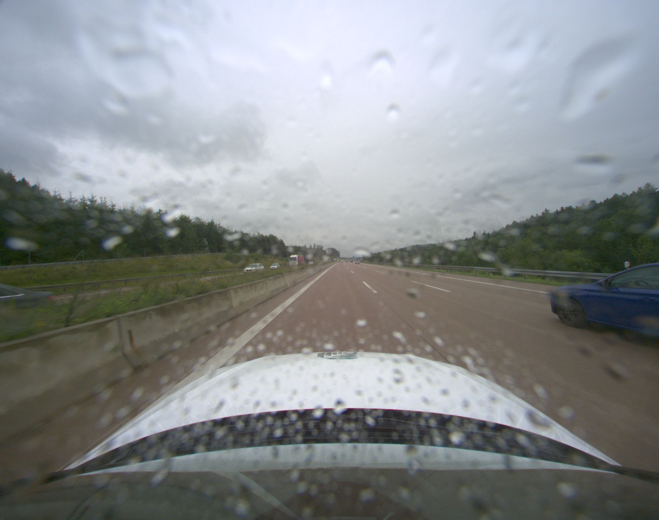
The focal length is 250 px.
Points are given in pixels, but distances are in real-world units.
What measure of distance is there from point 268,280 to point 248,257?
71885mm

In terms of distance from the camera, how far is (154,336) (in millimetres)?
3986

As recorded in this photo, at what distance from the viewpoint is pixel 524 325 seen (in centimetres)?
556

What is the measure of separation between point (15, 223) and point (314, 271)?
34073mm

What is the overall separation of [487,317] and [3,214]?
46380mm

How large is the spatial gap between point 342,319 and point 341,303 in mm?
2445

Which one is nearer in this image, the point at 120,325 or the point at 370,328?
the point at 120,325

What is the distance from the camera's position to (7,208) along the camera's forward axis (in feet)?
91.0

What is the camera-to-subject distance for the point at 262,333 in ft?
16.8

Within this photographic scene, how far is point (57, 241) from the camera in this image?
32942mm

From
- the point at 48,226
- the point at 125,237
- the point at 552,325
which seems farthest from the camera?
the point at 125,237

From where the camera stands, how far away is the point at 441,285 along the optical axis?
14.1 metres

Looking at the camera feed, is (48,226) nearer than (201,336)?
No

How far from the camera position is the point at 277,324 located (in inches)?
235

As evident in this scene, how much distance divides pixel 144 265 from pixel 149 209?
1887 cm

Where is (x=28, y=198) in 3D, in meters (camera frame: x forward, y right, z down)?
(32.76, -40.64, -7.91)

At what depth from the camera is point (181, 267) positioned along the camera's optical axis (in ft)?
136

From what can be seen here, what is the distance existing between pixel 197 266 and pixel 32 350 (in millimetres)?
49325

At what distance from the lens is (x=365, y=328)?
549 cm

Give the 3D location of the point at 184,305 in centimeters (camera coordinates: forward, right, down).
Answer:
(489, -296, 91)

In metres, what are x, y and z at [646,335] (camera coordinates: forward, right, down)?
(4.14, 5.25, 1.28)

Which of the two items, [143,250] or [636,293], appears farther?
[143,250]

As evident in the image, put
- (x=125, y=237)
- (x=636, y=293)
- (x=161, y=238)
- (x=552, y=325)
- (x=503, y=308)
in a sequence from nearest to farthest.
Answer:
(x=636, y=293)
(x=552, y=325)
(x=503, y=308)
(x=125, y=237)
(x=161, y=238)
